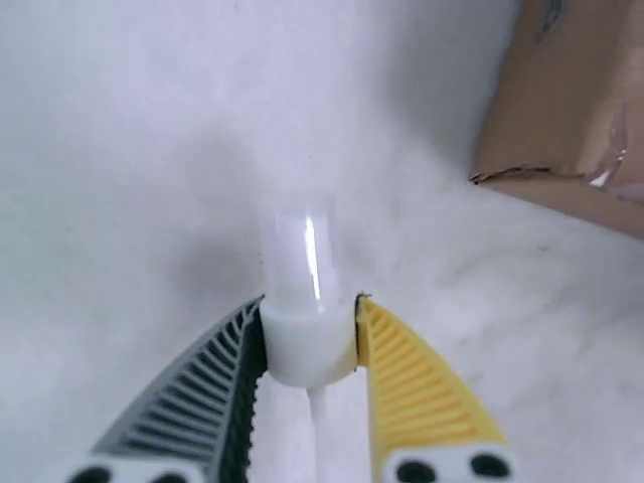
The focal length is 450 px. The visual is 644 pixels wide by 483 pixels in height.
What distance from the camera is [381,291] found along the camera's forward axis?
15.2 centimetres

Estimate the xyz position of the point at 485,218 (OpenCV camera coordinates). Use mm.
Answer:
(55, -8, 154)

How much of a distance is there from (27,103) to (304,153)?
0.283 feet

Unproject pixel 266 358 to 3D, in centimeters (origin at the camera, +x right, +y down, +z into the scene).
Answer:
(-1.5, 3.1, 12.3)

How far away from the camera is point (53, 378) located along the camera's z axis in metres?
0.142

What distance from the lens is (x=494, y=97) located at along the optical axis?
0.485 ft

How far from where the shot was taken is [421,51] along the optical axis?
15.0 cm

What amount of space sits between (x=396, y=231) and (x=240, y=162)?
5.6 cm

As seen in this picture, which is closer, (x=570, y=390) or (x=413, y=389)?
(x=413, y=389)

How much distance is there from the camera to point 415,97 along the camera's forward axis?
15.1 centimetres

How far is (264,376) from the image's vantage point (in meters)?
0.149

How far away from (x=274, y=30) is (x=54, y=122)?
7.4 centimetres

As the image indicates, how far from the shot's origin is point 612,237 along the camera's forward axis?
6.24 inches

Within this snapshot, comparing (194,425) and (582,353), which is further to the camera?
(582,353)

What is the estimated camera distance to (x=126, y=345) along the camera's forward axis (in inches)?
5.68

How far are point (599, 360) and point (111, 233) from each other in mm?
170

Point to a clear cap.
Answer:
[297,257]
